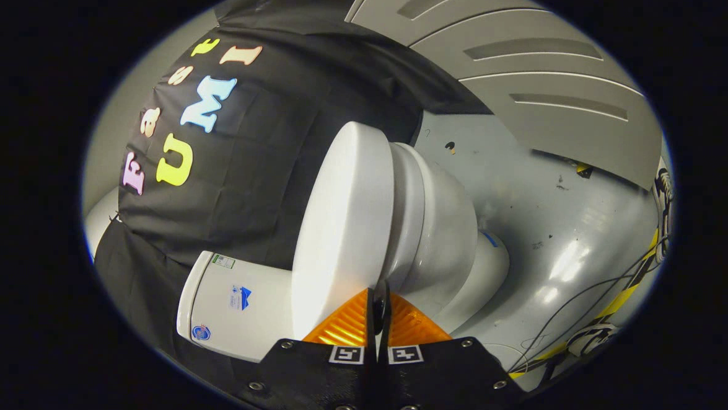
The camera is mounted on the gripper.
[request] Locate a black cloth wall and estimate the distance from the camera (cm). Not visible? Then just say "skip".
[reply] column 238, row 182, 94.3 centimetres
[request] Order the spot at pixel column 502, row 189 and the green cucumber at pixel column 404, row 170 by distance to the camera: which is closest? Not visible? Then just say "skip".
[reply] skip
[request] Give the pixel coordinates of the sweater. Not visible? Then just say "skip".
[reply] skip
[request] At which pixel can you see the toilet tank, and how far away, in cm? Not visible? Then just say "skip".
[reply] column 238, row 302, 36.2 centimetres
